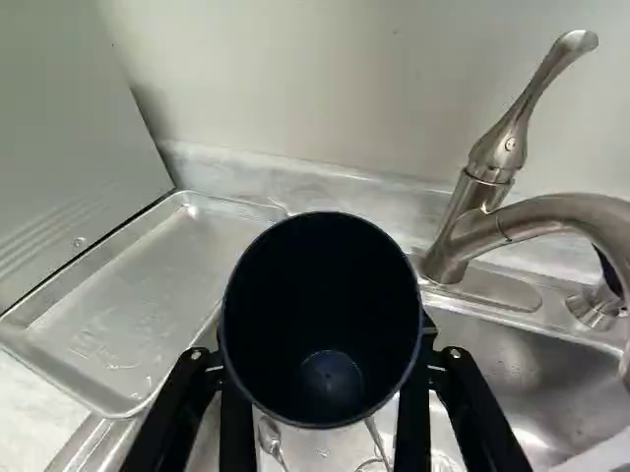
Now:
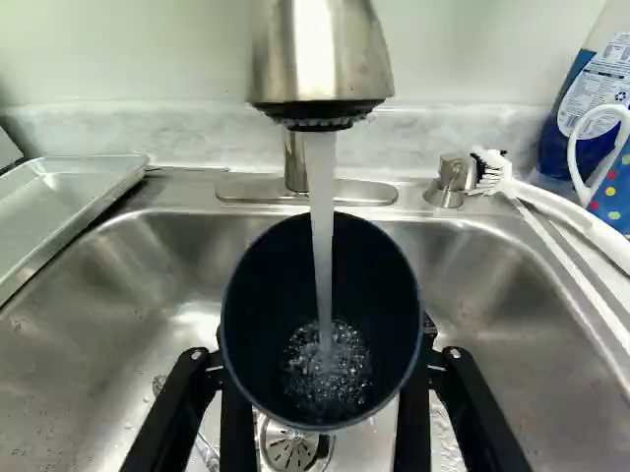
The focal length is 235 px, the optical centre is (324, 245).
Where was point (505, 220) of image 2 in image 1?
out of view
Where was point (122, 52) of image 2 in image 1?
[287, 118]
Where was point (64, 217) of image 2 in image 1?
[215, 263]
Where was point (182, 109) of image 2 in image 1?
[327, 174]
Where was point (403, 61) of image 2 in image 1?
[572, 166]
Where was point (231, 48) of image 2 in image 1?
[394, 131]
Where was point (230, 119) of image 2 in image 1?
[370, 189]
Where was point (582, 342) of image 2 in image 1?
out of view
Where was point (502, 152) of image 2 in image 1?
out of view
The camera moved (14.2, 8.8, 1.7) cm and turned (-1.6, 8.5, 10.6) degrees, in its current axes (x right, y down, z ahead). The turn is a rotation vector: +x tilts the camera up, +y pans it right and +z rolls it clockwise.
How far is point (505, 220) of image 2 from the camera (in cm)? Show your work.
Same point in image 1: out of view, so can't triangulate
Depth by eye ≈ 29.8 cm
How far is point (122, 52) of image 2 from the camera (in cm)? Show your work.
Same point in image 1: (287, 118)
Lens distortion: too large to triangulate
Depth by eye ≈ 31.9 cm
